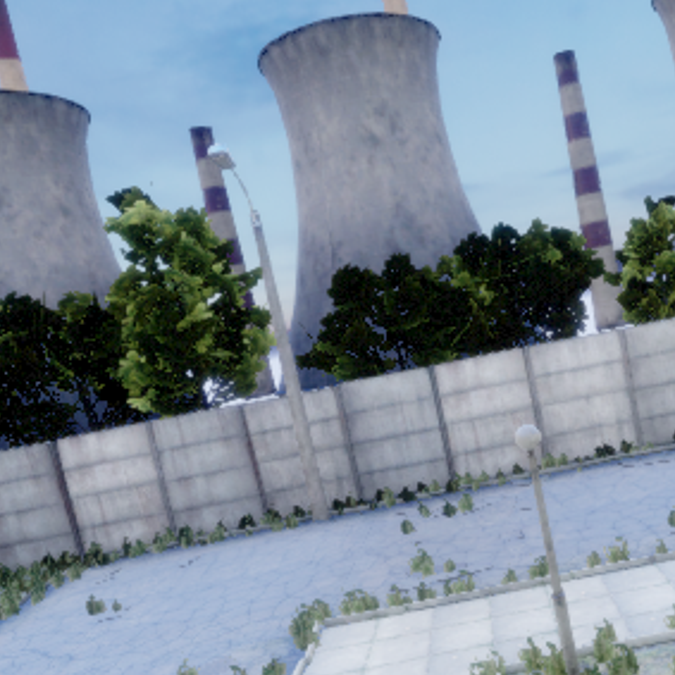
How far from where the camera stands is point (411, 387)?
22980 millimetres

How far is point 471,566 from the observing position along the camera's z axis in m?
14.8

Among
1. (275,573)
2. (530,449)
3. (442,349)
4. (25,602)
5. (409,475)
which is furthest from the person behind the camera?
(442,349)

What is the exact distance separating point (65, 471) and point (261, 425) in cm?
615

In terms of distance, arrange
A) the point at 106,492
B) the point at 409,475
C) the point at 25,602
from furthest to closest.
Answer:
1. the point at 106,492
2. the point at 409,475
3. the point at 25,602

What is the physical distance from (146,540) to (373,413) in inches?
314

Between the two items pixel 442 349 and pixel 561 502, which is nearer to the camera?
pixel 561 502

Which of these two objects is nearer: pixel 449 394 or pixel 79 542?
pixel 449 394

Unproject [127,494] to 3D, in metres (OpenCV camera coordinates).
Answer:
(-6.13, 4.92, 24.52)

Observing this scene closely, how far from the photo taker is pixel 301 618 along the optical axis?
13.4m

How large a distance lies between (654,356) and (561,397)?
9.98 ft

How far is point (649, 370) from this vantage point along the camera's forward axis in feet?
70.9

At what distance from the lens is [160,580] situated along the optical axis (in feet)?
65.1

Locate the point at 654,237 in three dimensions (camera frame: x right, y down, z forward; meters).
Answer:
(11.51, -3.59, 26.29)

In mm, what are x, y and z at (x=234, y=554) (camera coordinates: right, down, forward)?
(-2566, 5849, 20744)

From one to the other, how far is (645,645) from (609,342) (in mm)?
13601

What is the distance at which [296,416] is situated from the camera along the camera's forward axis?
2218 cm

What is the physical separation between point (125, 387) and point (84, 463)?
3.48m

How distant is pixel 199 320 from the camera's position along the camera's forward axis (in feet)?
80.2

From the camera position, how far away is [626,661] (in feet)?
29.2

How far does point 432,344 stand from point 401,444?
16.5 feet

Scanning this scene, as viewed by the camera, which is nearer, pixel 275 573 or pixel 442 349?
pixel 275 573

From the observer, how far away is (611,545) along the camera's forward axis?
551 inches
